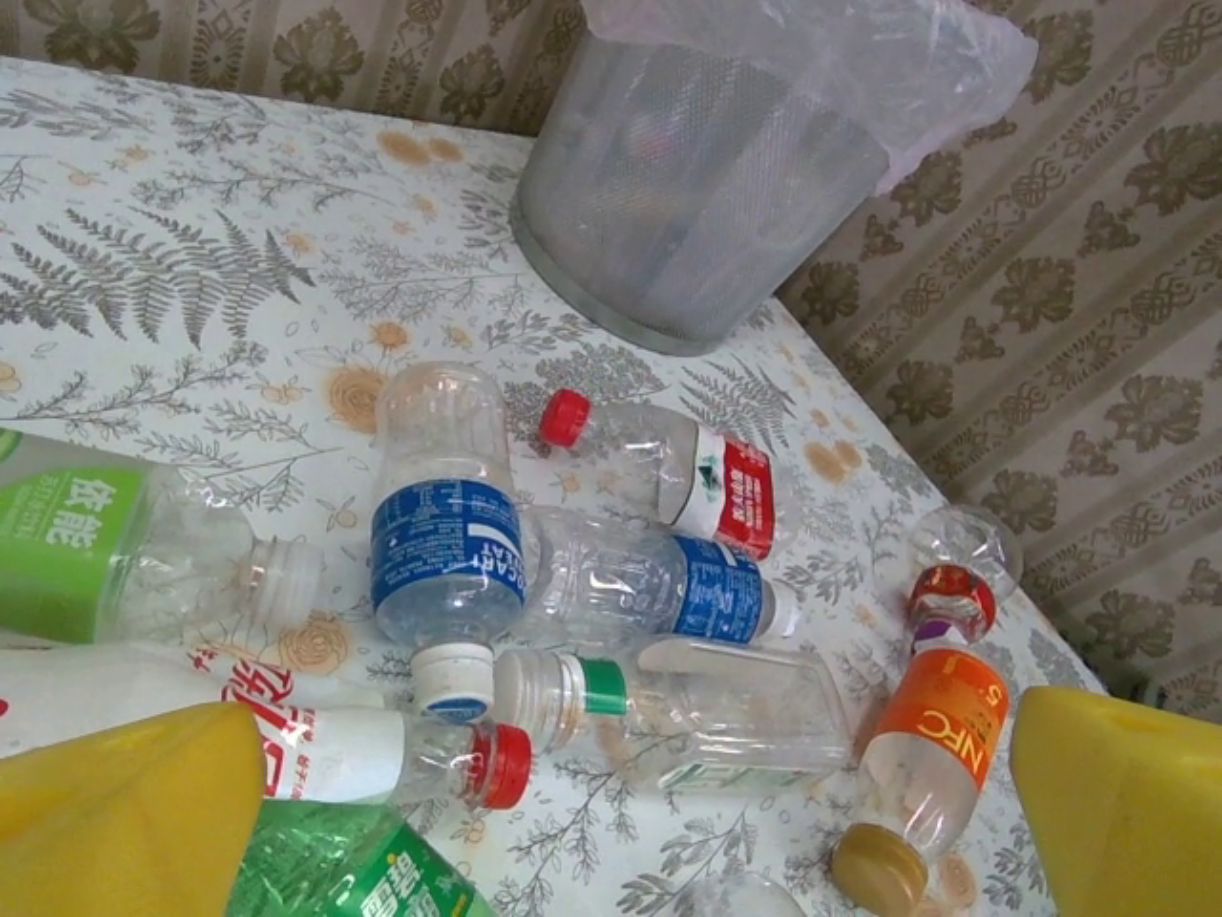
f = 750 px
Tearing strips off a print of this image starting at its top, which of the green bottle seen at x=319, y=858 or the Pocari Sweat bottle seen at x=447, y=591 is torn away first? the Pocari Sweat bottle
Which border of the frame, left or right, lies furthest from the green bottle seen at x=319, y=858? right
To look directly at the green bottle seen at x=319, y=858, should a person sharing the camera's viewpoint turn left or right? left
Sorting objects by depth in ascending order, with depth measured from the camera, which comes last, the green bottle seen at x=319, y=858 or the red cap seen at x=566, y=415? the red cap
